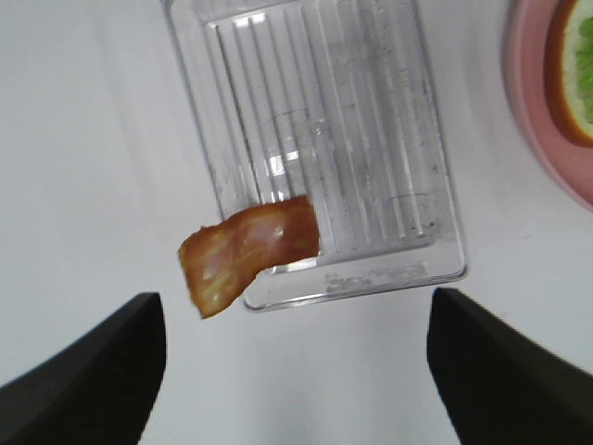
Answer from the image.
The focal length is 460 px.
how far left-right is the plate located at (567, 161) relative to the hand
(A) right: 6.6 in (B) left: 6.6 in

(A) right: 6.6 in

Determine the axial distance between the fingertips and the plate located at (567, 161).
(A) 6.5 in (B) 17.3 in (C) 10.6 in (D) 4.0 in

(A) 6.5 in

